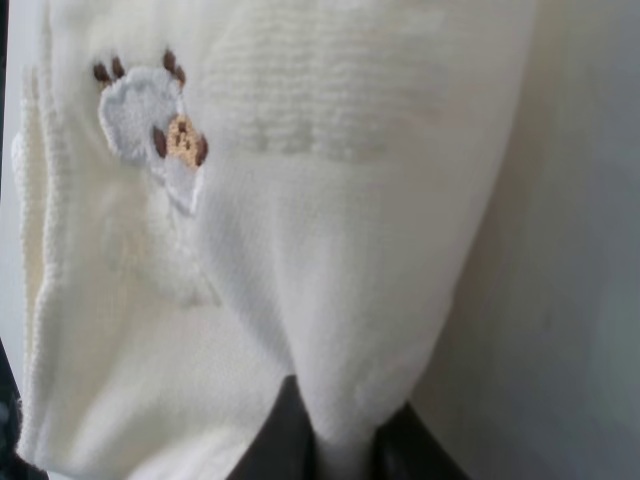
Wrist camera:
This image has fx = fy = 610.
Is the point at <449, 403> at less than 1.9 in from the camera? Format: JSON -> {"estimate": false}
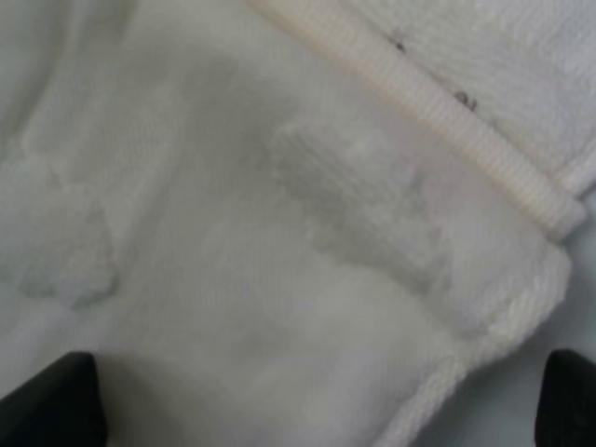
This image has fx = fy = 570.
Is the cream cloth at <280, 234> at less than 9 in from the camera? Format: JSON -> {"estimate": true}
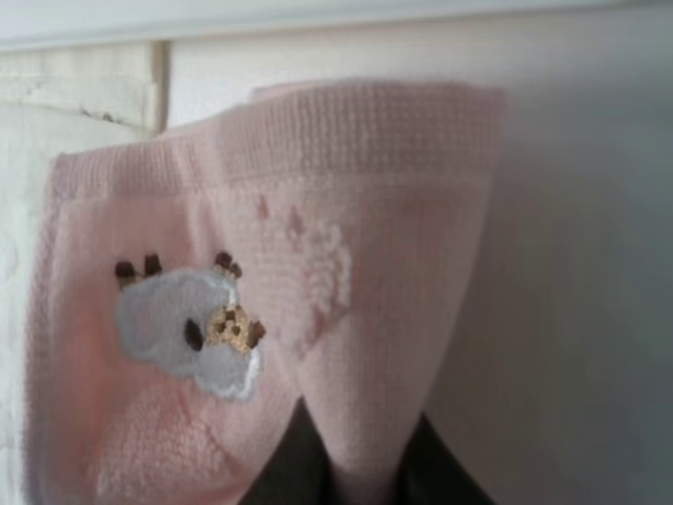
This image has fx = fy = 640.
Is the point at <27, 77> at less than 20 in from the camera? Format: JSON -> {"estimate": true}
